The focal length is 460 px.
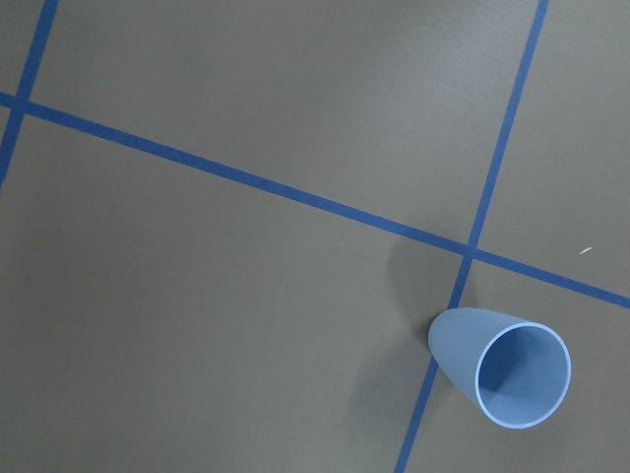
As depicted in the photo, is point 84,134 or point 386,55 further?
point 386,55

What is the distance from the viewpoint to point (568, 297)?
0.457m

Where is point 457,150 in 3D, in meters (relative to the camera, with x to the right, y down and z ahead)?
(0.131, -0.082, 0.423)

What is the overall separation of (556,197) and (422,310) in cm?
17.3

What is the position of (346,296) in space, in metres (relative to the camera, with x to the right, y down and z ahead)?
(0.028, 0.051, 0.413)

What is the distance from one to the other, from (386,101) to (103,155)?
0.795 feet

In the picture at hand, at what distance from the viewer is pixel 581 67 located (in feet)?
1.445

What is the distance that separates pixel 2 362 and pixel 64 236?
4.39 inches

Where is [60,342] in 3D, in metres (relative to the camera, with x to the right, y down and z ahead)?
(-0.207, 0.084, 0.371)

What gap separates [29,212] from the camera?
0.360m

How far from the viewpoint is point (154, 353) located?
15.18 inches

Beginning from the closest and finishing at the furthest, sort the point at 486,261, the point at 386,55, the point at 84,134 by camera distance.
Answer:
the point at 84,134 → the point at 386,55 → the point at 486,261

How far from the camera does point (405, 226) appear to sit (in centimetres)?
41.9

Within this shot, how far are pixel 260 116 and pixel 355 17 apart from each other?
121 mm

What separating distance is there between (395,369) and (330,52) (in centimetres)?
29.0

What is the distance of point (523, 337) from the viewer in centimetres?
38.0

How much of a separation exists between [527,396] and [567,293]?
14.2cm

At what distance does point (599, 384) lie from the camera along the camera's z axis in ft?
1.545

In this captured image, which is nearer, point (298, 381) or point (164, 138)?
point (164, 138)

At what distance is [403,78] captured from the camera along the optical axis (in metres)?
0.408

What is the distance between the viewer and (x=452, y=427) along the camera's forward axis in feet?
1.455

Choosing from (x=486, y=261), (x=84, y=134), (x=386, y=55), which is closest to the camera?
(x=84, y=134)
